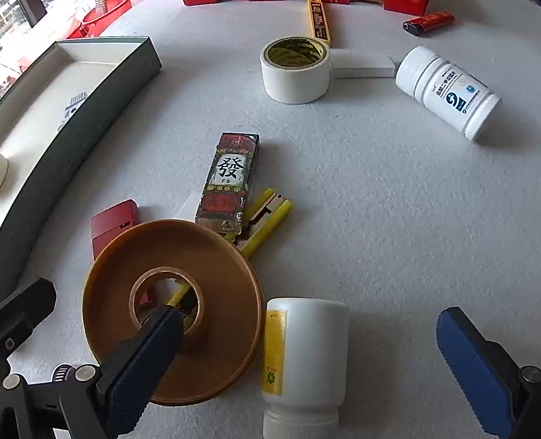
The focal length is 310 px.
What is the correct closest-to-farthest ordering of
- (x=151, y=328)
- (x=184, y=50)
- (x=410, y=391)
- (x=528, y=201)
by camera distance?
(x=151, y=328), (x=410, y=391), (x=528, y=201), (x=184, y=50)

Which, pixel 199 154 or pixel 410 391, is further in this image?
pixel 199 154

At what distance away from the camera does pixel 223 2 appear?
11.74 inches

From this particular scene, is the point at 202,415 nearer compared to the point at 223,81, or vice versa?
the point at 202,415

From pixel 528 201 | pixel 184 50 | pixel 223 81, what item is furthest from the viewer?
pixel 184 50

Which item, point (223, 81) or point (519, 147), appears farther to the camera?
point (223, 81)

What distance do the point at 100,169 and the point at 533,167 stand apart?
32.1 centimetres

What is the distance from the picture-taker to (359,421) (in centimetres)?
11.8

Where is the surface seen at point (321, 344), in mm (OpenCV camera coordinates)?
(18, 46, 105)

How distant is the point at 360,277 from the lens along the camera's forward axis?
0.15 metres

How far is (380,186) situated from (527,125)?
15.4 centimetres

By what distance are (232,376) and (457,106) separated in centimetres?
19.3

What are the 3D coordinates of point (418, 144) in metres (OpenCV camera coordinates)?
(0.095, -0.049, 0.178)

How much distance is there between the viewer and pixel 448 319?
0.299ft

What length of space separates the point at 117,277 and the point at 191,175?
8.0 centimetres

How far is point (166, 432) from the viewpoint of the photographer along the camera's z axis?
0.13m

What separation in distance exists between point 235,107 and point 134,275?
13.4cm

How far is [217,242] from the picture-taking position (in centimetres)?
13.9

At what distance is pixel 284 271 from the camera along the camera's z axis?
155 millimetres

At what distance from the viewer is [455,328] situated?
3.38 inches

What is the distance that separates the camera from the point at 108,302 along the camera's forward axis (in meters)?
0.13

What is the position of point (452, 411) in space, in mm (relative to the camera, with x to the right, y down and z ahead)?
(87, 97, 111)

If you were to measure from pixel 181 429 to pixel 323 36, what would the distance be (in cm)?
29.7
